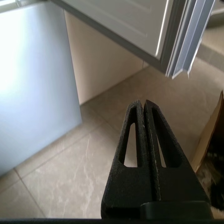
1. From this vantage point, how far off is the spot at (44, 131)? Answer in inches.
44.9 inches.
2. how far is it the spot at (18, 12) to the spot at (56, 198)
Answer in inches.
34.2 inches.
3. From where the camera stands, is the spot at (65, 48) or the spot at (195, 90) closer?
The spot at (65, 48).
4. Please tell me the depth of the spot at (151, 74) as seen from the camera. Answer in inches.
66.9 inches.
